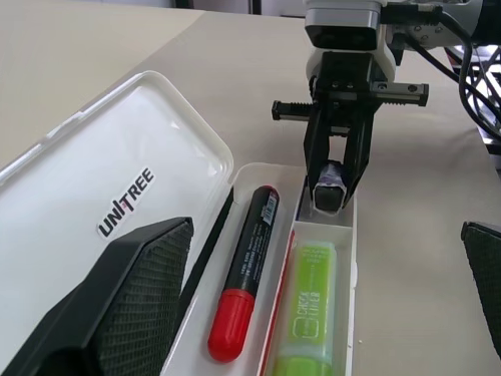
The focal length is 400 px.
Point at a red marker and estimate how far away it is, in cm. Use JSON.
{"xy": [227, 334], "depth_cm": 18.4}
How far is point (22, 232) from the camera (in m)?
0.147
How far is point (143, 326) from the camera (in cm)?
7.2
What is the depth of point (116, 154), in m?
0.195
